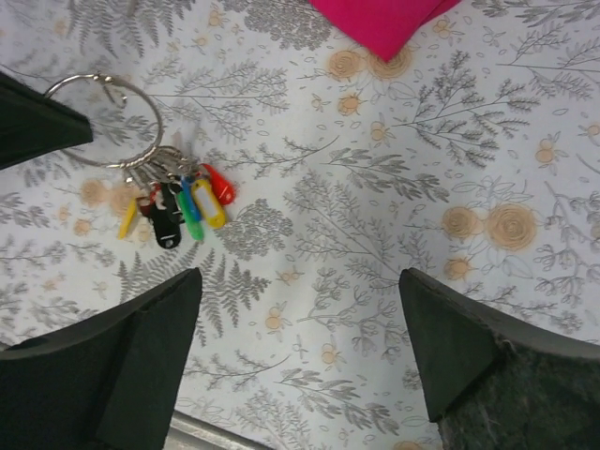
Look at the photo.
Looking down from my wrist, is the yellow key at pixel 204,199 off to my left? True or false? True.
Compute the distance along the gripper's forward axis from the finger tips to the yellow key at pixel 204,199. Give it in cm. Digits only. 15.7
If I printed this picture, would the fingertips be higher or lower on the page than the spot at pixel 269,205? Lower.
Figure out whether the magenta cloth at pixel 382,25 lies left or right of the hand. right
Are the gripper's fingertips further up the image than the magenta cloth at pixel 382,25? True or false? False.
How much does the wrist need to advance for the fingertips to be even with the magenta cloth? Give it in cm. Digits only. 26.0
